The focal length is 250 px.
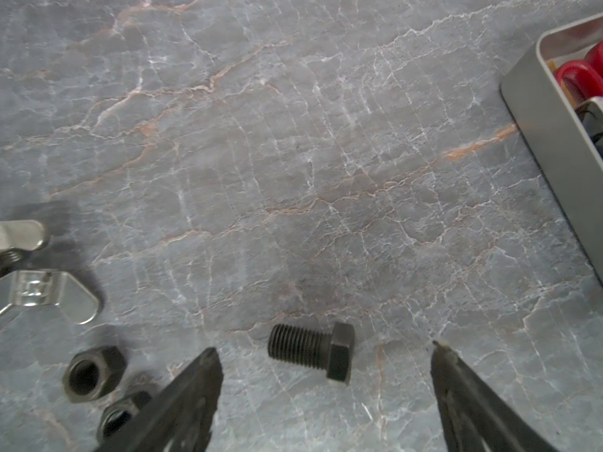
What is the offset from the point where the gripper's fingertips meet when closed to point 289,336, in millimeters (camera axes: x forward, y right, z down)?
(29, -13, 2)

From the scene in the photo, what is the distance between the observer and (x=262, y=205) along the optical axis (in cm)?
15.3

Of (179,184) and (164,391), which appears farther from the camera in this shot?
(179,184)

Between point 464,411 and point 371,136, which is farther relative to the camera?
point 371,136

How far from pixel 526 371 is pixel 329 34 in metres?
0.22

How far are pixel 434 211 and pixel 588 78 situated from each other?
0.395ft

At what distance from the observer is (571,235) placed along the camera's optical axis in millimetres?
130

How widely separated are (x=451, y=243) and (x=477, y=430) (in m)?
0.09

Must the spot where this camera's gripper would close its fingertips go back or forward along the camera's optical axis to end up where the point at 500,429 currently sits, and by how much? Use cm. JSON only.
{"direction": "back", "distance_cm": 3.8}

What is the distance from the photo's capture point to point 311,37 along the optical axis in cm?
17.0

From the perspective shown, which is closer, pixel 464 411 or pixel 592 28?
pixel 464 411

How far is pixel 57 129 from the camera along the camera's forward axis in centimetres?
17.6

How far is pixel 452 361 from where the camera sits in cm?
8.0

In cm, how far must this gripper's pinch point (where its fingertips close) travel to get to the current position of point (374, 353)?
5.0

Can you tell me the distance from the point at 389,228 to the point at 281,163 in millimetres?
73

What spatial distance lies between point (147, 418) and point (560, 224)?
0.656 feet

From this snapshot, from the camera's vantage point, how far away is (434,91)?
6.04 inches

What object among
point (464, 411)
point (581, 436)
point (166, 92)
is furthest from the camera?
point (166, 92)

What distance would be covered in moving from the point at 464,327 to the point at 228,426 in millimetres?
130

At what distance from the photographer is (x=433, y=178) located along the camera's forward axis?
0.473ft

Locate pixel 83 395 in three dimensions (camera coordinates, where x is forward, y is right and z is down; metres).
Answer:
(0.134, -0.102, 0.075)

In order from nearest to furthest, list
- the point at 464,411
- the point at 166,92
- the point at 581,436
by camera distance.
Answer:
the point at 464,411
the point at 581,436
the point at 166,92

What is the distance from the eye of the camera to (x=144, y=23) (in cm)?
18.5

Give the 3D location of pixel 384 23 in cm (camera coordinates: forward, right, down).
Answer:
(16.6, 5.7, -13.0)

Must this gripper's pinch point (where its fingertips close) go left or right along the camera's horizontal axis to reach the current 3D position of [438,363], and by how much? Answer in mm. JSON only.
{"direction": "right", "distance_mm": 41}

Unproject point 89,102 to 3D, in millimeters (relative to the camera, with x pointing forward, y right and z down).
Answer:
(177, -136, -75)

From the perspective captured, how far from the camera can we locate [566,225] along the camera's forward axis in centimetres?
13.1
